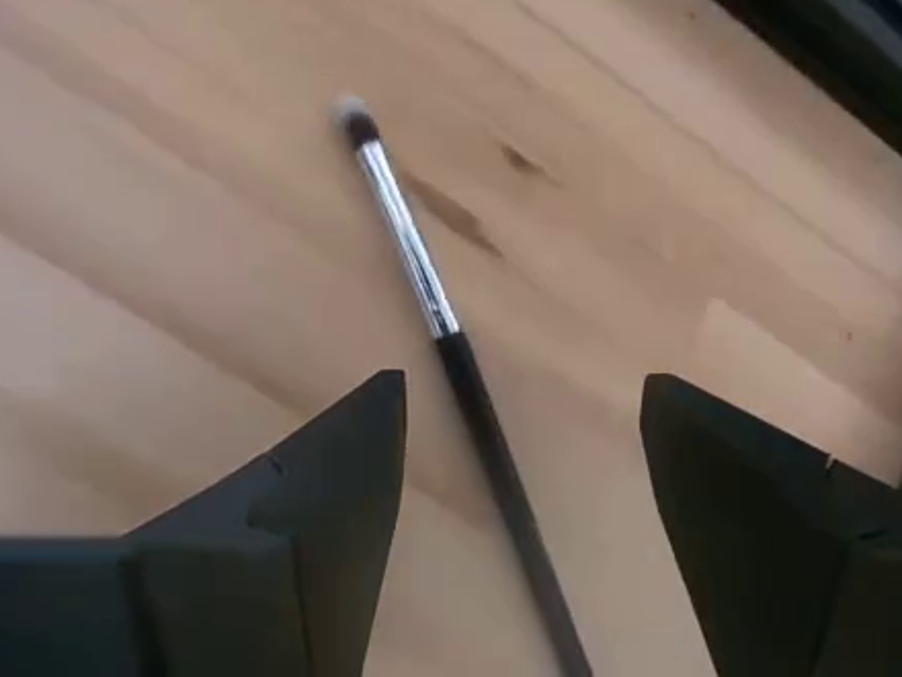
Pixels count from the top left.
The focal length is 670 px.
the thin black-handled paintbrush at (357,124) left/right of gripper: left
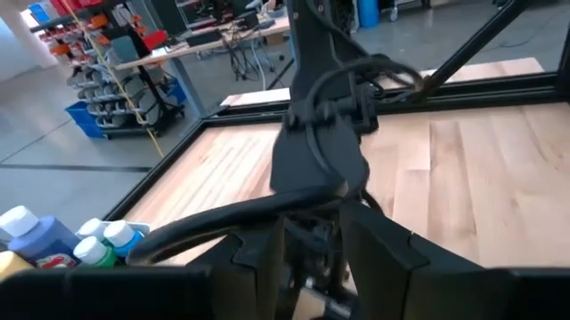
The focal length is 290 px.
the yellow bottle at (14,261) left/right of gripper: left
